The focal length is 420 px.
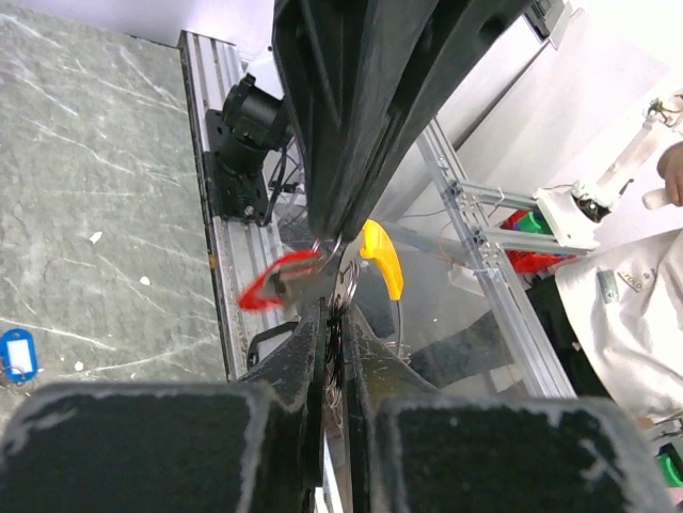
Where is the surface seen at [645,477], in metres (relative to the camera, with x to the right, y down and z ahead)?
(0.023, 0.017, 0.031)

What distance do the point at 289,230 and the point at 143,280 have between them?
21.7 cm

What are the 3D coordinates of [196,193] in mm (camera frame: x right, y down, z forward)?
(-187, -85, 544)

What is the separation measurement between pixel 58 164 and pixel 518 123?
1.28 metres

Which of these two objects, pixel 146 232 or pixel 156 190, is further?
pixel 156 190

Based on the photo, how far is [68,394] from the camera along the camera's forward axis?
0.03 m

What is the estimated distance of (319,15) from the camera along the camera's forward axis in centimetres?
12.7

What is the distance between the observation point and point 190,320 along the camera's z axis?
0.45 meters

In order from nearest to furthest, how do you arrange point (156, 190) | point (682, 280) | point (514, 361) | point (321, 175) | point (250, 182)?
1. point (321, 175)
2. point (156, 190)
3. point (250, 182)
4. point (514, 361)
5. point (682, 280)

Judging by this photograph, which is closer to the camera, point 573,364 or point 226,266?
point 226,266

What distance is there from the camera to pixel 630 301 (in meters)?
0.91

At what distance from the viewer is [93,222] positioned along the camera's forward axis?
0.46m

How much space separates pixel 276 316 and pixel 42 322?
9.25 inches

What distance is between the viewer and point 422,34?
114mm

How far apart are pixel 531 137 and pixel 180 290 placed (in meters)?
1.26

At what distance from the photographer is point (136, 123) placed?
55.6cm

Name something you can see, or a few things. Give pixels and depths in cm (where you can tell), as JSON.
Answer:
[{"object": "red tag", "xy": [280, 283]}, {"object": "yellow tag", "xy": [382, 254], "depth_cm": 19.4}]

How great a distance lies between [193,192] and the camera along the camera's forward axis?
1.782 ft
